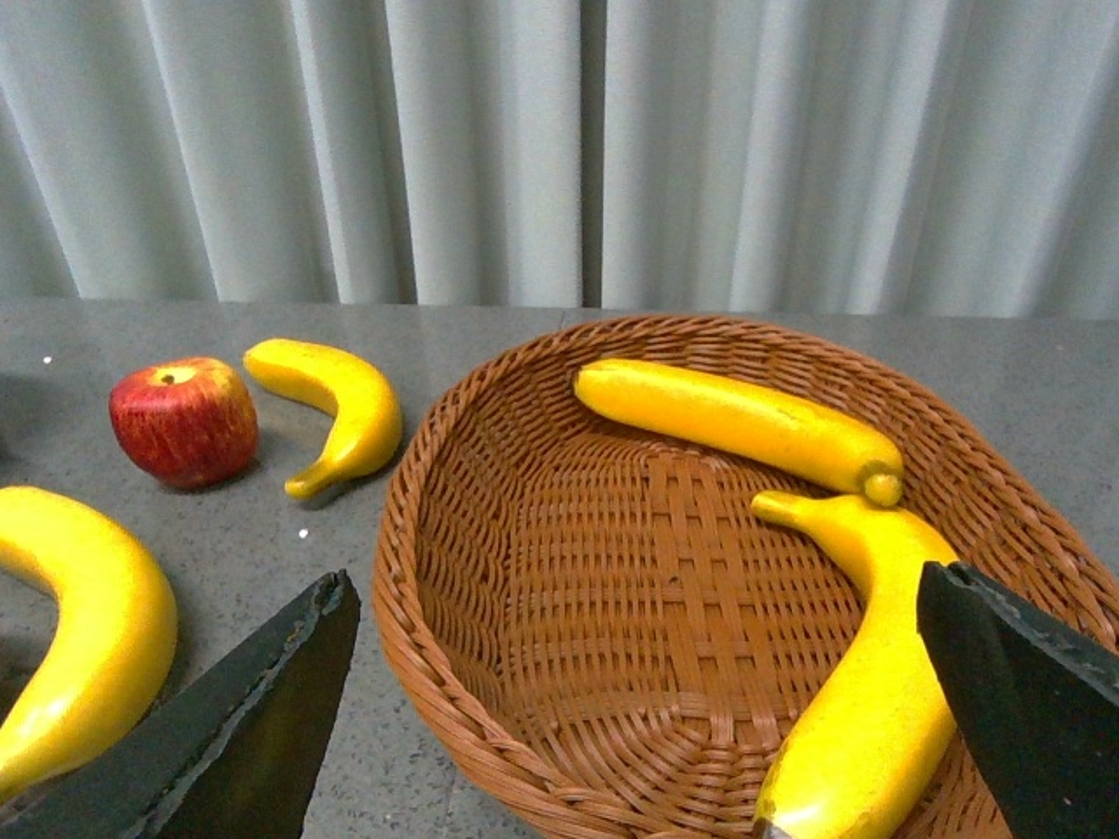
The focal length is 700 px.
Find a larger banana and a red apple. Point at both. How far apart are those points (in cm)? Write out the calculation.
Larger banana: at (771, 427), depth: about 36.1 cm
Red apple: at (184, 415), depth: about 36.2 cm
Difference across the image: about 30.6 cm
Depth difference = 36.2 - 36.1 = 0.1 cm
Total distance = sqrt(difference across the image^2 + depth difference^2) = sqrt(30.6^2 + 0.1^2) = 30.6 cm
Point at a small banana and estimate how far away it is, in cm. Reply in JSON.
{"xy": [98, 677], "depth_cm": 23.8}
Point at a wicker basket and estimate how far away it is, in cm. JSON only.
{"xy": [612, 645], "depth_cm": 28.0}
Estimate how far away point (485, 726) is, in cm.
18.2
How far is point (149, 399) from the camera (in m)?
0.36
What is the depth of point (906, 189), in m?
0.57
